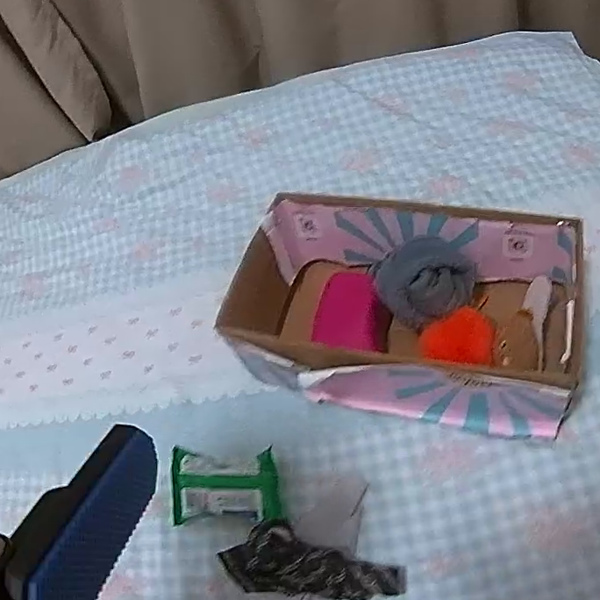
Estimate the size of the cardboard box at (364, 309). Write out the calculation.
Actual span: about 30.9 cm
Edges: (225, 296), (584, 331)
Span in the image = sqrt((584 - 225)^2 + (331 - 296)^2) = 361 px
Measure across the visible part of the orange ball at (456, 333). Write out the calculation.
Actual span: about 6.3 cm
Edges: (422, 330), (494, 337)
Span in the image = sqrt((494 - 422)^2 + (337 - 330)^2) = 72 px
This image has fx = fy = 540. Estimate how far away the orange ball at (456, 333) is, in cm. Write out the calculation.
Depth = focal length * actual span / span in the image = 540 * 6.3 / 72 = 47.2 cm
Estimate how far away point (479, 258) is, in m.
0.52
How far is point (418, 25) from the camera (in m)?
0.85
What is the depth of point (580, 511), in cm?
39.4
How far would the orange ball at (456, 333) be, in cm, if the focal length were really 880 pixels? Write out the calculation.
Depth = focal length * actual span / span in the image = 880 * 6.3 / 72 = 77.0 cm
